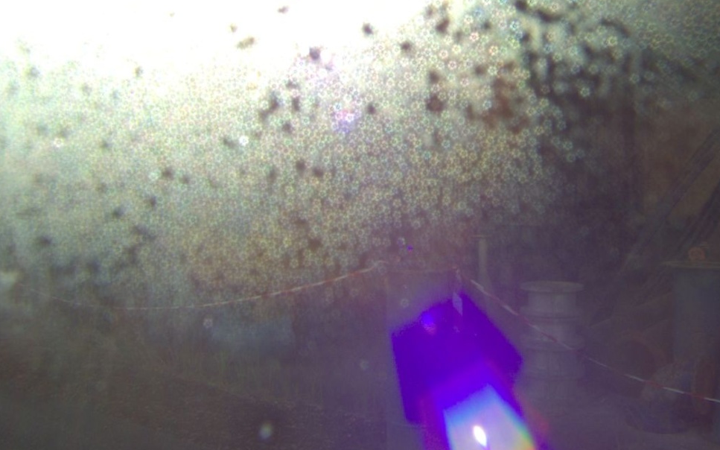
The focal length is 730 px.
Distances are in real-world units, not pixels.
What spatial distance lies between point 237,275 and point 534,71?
43.0 ft

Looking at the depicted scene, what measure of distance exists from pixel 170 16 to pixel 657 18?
32.8ft

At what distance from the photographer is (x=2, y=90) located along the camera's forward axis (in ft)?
39.1

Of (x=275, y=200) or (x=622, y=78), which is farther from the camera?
(x=622, y=78)

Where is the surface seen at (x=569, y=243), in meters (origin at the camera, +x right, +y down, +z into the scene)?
(3.40, 0.29, 11.82)

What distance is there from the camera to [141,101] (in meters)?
12.0

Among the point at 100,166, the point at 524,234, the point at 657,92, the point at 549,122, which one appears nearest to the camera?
the point at 524,234

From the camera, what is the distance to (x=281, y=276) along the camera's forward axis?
23.8ft

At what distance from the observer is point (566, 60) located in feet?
54.9

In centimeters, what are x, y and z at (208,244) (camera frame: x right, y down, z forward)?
(-131, 16, 642)

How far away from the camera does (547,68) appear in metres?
17.5

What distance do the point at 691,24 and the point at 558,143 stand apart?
5.68 m

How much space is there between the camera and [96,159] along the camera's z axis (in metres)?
11.4

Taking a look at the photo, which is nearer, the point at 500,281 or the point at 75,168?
the point at 500,281

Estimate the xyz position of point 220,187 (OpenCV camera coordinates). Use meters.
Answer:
(-1.31, -0.34, 6.94)

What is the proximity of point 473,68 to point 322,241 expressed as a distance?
12.0 m

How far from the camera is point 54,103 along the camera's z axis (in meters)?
10.9

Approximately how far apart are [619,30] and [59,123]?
34.3 ft

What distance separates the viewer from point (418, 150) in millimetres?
17876

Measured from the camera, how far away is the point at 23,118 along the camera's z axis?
11.4 meters

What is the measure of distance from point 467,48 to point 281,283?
10674mm

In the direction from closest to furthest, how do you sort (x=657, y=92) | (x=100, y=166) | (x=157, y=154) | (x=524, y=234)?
(x=524, y=234), (x=100, y=166), (x=157, y=154), (x=657, y=92)

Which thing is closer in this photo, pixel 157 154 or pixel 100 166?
pixel 100 166
